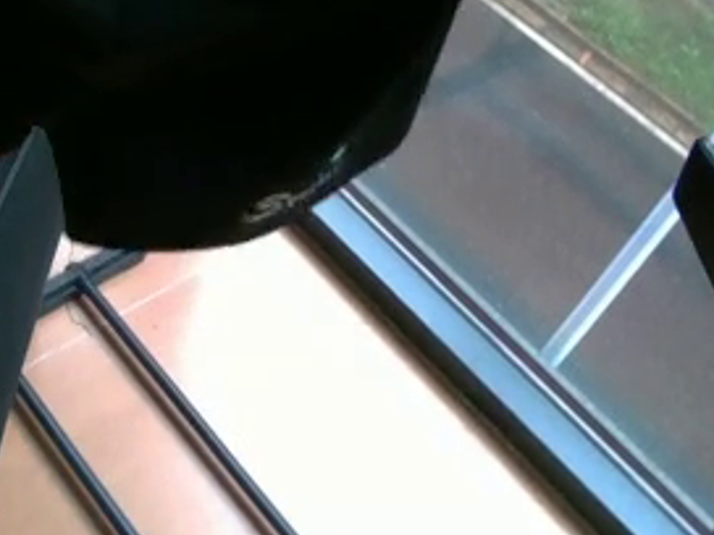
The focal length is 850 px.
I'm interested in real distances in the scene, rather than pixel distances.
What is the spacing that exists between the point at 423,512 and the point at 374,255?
395 mm

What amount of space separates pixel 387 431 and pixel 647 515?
1.190 feet

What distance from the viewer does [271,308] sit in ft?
4.11

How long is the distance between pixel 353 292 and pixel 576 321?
0.33 m

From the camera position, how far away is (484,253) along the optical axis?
1357 millimetres

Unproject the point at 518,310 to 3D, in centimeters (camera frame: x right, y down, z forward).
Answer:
(24.6, 6.7, 134.5)

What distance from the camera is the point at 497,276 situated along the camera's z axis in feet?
4.43

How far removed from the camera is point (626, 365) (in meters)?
1.26

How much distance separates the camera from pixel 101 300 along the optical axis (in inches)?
46.61

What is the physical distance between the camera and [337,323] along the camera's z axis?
1263 millimetres

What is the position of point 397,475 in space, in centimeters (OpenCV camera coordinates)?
(4.9, 27.7, 115.0)

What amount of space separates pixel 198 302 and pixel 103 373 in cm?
17.1

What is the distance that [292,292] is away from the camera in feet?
4.20

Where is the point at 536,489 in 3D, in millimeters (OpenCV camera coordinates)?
(239, 300, 1184)

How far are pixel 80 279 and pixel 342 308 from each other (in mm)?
387

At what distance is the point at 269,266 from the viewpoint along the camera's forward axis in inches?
51.02

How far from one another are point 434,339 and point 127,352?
1.452ft

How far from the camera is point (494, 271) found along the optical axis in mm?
1352
